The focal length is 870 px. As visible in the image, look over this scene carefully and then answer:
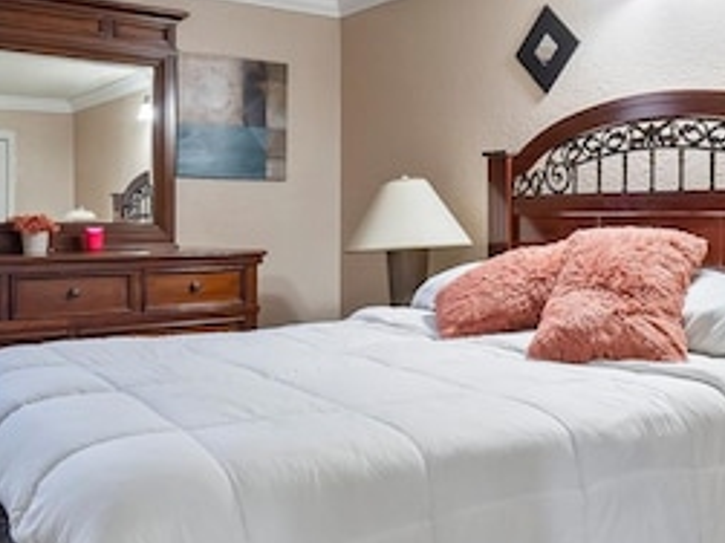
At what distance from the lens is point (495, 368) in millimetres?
2273

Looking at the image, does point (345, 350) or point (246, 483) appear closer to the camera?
point (246, 483)

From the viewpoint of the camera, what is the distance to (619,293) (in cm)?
247

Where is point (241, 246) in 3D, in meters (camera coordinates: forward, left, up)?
(4.52, 0.63, 0.14)

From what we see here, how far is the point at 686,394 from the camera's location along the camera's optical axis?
1983 millimetres

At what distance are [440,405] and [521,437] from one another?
0.21 m

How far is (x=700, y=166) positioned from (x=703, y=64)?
340mm

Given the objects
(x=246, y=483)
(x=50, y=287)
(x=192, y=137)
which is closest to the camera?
(x=246, y=483)

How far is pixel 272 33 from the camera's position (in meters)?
4.53

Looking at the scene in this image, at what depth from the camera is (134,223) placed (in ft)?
13.4

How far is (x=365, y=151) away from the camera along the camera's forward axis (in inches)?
180

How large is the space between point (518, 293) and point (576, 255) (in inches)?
9.1

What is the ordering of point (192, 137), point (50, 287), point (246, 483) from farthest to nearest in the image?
1. point (192, 137)
2. point (50, 287)
3. point (246, 483)

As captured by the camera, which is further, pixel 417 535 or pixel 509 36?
pixel 509 36

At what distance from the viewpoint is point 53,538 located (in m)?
1.34

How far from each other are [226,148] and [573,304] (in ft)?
8.07

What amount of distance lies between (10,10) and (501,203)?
226cm

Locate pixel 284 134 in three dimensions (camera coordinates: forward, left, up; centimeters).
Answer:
(461, 42, 74)

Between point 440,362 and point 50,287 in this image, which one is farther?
point 50,287

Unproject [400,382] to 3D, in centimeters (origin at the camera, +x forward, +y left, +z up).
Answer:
(208, -9, -26)

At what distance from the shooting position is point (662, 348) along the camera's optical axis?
7.45 ft

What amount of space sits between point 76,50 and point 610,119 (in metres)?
2.35

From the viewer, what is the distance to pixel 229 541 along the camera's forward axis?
1.33 meters
